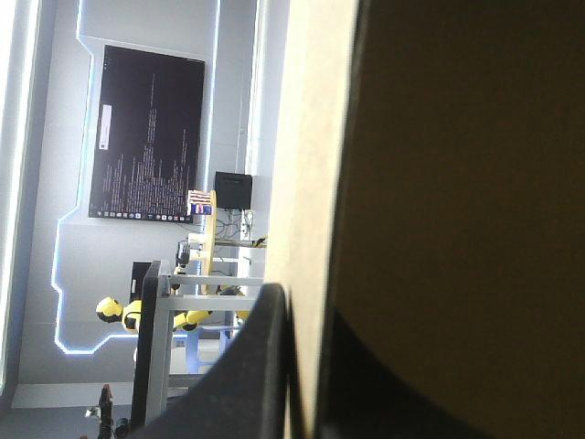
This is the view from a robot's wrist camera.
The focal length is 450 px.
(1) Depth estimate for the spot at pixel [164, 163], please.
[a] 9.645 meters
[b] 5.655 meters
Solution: b
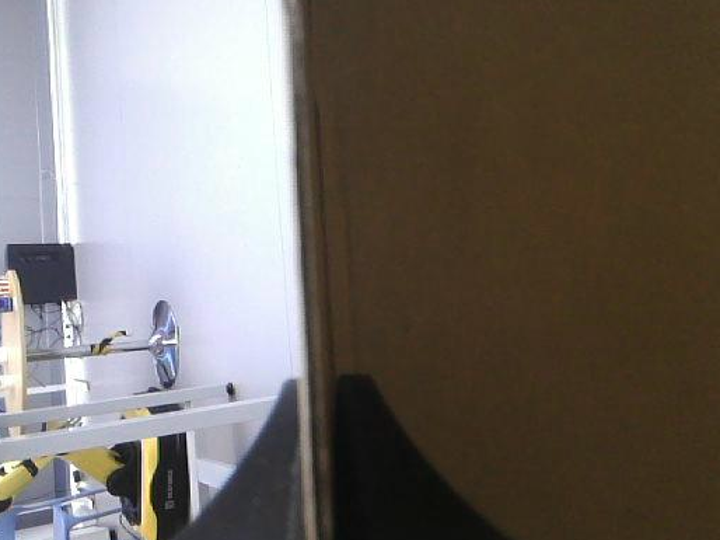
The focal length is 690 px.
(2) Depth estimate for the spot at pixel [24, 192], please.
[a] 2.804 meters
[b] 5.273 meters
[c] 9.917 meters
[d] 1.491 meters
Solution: b
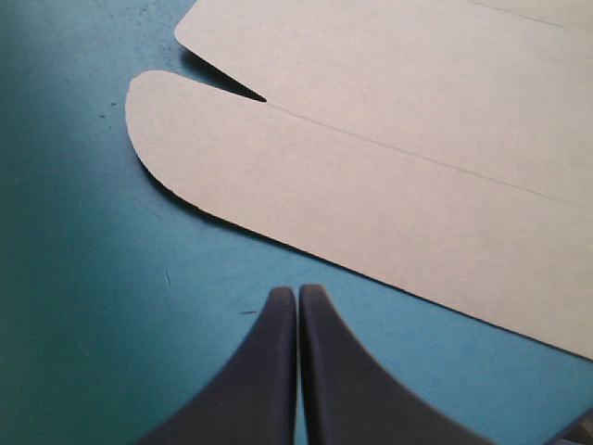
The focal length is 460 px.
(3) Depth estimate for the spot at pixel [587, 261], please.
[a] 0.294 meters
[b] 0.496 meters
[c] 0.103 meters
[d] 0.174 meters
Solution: a
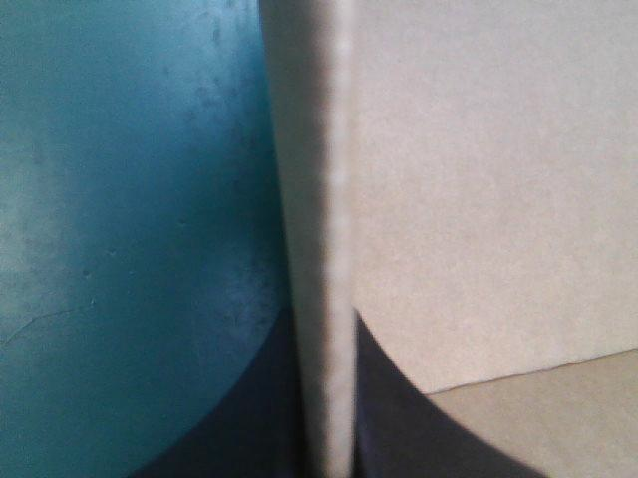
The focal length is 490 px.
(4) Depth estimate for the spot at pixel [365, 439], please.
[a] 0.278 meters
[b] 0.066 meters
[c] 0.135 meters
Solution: b
